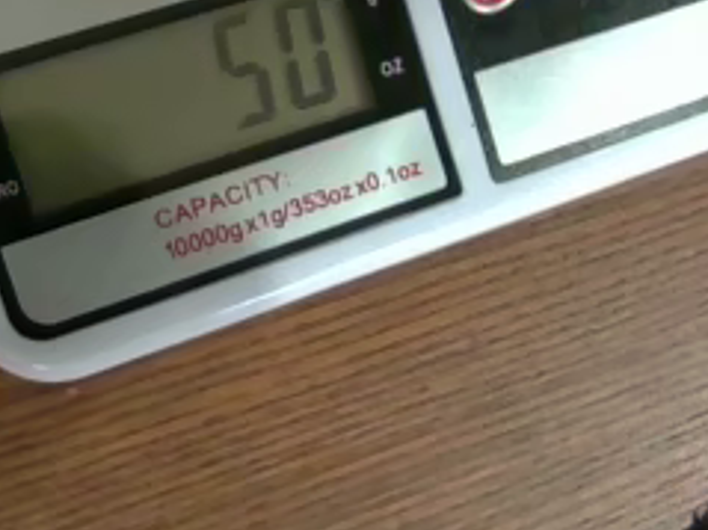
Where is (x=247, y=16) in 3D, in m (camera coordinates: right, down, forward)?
(-0.015, -0.035, 0.135)

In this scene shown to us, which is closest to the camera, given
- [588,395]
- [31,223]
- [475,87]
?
[31,223]

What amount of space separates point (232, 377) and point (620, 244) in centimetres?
7.1

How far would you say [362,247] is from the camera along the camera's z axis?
0.469 ft

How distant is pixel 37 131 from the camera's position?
0.126 m

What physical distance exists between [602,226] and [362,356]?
0.049 meters

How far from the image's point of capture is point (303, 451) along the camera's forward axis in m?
0.154

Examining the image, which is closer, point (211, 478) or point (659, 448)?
point (211, 478)

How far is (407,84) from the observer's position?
143mm

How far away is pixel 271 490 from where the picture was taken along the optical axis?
15.3cm

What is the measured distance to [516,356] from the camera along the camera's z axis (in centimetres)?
16.6

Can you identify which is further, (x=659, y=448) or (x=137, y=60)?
(x=659, y=448)

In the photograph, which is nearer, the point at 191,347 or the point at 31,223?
the point at 31,223

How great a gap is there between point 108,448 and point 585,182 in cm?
8.5

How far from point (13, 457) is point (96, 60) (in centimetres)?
6.1

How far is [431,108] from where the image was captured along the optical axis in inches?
5.71

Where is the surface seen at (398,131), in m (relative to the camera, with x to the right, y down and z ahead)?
(0.006, -0.020, 0.143)

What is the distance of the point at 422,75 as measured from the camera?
14.4 centimetres

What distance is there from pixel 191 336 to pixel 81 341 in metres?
0.015

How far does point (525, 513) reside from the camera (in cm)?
16.5

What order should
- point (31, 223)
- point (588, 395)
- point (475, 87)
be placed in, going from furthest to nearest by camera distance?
point (588, 395), point (475, 87), point (31, 223)

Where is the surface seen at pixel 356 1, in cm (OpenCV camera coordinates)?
(0.0, -3.9, 14.0)
